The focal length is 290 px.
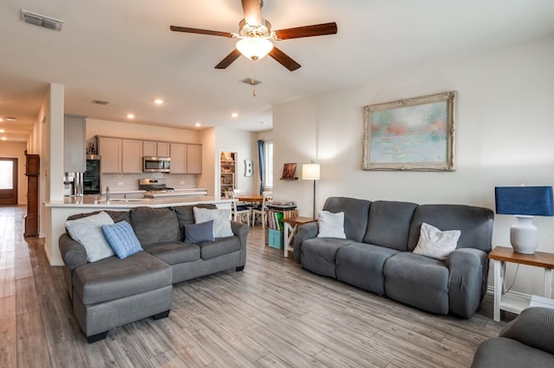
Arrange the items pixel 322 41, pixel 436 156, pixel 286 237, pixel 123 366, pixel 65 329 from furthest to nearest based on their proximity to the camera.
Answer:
pixel 286 237 > pixel 436 156 > pixel 322 41 > pixel 65 329 > pixel 123 366

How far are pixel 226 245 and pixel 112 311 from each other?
1641 millimetres

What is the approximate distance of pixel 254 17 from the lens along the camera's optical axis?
7.01 feet

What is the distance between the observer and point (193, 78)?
166 inches

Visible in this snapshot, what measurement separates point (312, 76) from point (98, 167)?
5.57m

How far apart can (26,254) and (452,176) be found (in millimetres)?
6544

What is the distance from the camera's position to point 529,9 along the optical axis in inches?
101

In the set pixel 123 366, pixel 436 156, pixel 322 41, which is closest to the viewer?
pixel 123 366

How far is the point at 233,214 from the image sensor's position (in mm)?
6870

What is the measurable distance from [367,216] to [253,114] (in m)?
3.82

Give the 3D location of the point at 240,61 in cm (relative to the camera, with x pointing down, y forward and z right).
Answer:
(-155, 364, -47)

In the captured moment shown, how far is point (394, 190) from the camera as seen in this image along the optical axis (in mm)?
4156

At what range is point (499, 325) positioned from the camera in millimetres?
2720

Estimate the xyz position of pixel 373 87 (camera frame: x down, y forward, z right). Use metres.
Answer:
(-1.45, 4.37, 1.44)

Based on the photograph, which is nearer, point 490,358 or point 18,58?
point 490,358

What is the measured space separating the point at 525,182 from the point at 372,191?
1.73 metres

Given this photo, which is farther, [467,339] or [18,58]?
[18,58]

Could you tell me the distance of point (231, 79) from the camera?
4313 mm

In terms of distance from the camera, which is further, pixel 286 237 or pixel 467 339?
pixel 286 237

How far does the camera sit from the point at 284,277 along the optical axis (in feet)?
12.6

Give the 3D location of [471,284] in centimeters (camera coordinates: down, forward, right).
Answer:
(93, 270, 179)

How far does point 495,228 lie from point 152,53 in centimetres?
443

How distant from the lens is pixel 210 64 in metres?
3.68
